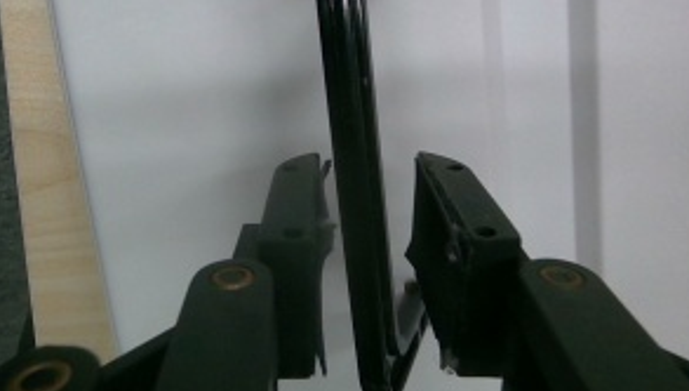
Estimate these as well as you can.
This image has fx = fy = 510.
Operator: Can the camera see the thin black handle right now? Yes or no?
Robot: yes
